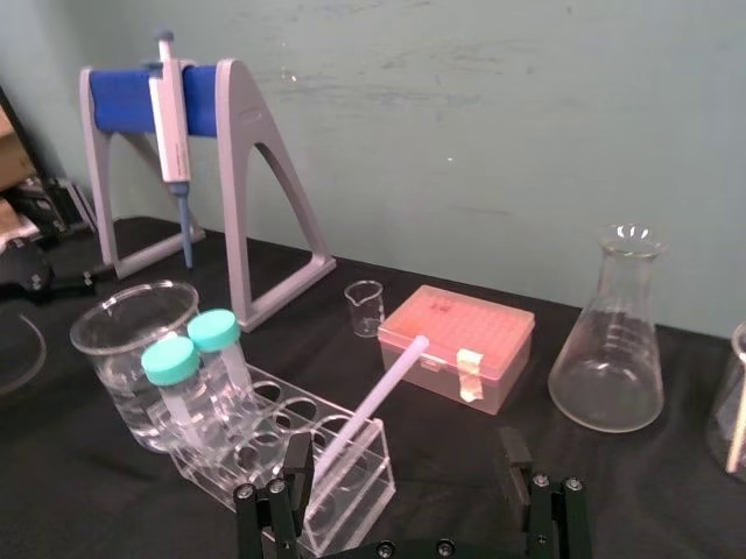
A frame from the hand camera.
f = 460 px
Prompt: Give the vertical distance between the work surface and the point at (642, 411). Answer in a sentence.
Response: Its height is 0.7 inches.

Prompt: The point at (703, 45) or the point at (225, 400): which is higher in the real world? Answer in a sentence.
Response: The point at (703, 45) is higher.

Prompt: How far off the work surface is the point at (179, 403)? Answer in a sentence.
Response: Its height is 3.5 inches.

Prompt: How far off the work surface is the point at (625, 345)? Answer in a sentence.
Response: Its height is 2.9 inches.

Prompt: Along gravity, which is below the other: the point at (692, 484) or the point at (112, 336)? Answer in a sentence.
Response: It's the point at (692, 484).

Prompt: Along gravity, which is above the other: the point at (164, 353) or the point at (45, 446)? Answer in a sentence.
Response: It's the point at (164, 353).

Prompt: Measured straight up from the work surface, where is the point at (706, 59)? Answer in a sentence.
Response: Its height is 7.9 inches.

